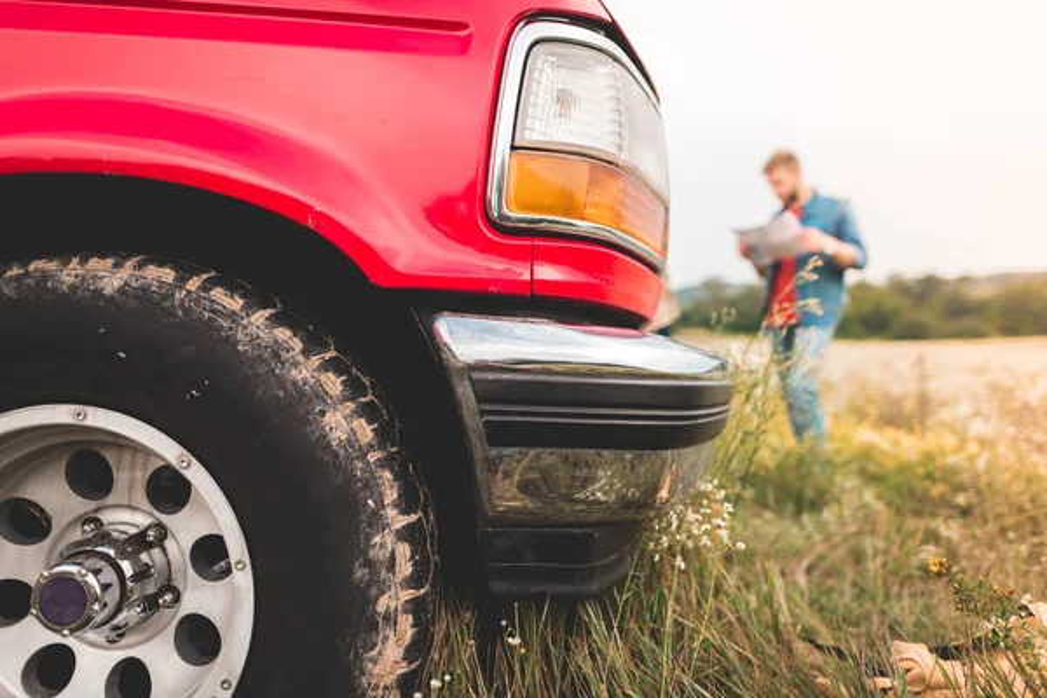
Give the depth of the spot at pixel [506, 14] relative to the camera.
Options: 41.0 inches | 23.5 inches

41.0 inches

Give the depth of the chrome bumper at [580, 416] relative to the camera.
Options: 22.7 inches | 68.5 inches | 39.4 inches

39.4 inches

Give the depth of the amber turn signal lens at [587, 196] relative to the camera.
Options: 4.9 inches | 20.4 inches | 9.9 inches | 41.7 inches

41.7 inches

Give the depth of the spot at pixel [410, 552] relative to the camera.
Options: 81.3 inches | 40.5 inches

40.5 inches

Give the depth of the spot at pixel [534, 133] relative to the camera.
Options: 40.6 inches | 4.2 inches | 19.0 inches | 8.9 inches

40.6 inches

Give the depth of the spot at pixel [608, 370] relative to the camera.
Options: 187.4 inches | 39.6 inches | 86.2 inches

39.6 inches

